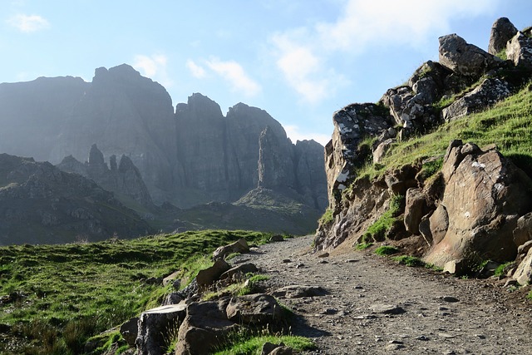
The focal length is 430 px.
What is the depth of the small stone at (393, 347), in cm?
862.5
